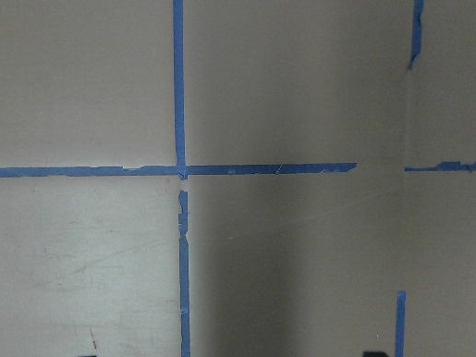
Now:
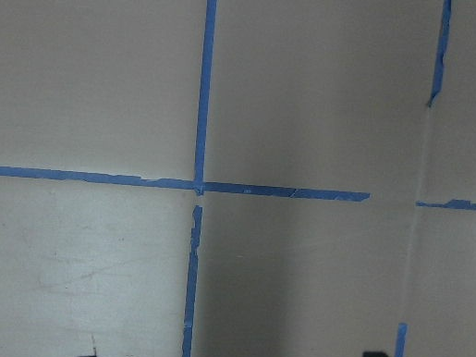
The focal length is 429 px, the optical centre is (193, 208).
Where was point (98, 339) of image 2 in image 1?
[96, 333]
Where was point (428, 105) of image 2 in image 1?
[408, 68]
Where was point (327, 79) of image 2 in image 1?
[303, 49]
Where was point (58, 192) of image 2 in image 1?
[42, 190]
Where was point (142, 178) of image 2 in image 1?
[124, 168]
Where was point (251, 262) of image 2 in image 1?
[242, 242]
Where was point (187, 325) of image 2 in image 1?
[183, 311]
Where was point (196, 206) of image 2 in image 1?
[181, 191]
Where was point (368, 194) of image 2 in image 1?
[354, 164]
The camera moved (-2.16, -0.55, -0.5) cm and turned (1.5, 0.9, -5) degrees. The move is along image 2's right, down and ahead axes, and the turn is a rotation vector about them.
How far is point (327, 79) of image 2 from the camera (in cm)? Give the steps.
In image 1: (303, 49)
Lens distortion: small
Corrected for the turn = (303, 49) rotated by (-1.5, -0.9, 5) degrees = (308, 72)
Disparity in x = 308 - 327 = -19 px
Pixels from centre = 308 - 193 = 115 px
Depth = (focal length · move right - pixels from centre · move ahead) / disparity = (429 · (-2.16) - 115 · (-0.5)) / (-19) = (-926.64 - (-57.5)) / (-19) = -869.14 / (-19) = 45.7 cm
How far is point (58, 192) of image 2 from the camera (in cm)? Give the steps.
In image 1: (42, 190)
Lens distortion: small
Corrected for the turn = (42, 190) rotated by (-1.5, -0.9, 5) degrees = (36, 188)
Disparity in x = 36 - 58 = -22 px
Pixels from centre = 36 - 193 = -157 px
Depth = (focal length · move right - pixels from centre · move ahead) / disparity = (429 · (-2.16) - (-157) · (-0.5)) / (-22) = (-926.64 - 78.5) / (-22) = -1005.14 / (-22) = 45.7 cm
